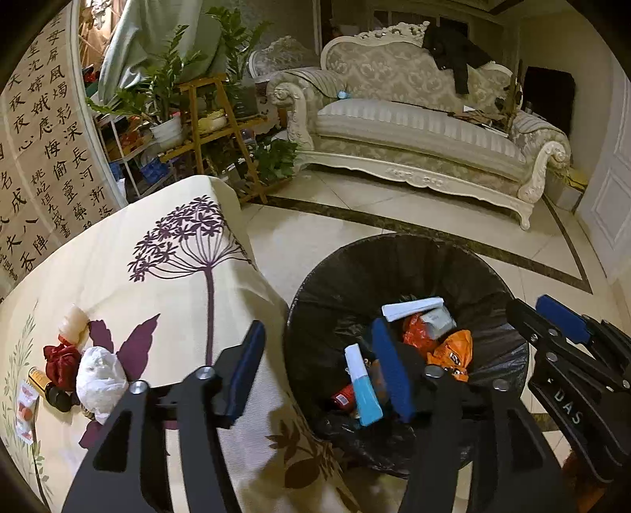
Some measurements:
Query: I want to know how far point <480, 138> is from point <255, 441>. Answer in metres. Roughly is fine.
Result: 1.44 metres.
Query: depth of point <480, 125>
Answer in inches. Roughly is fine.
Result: 38 inches.
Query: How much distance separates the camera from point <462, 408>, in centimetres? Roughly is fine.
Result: 6 centimetres.
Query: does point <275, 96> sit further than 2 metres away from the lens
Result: No.
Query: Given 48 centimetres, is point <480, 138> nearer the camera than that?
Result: No.
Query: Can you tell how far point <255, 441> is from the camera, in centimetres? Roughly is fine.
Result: 10 centimetres.
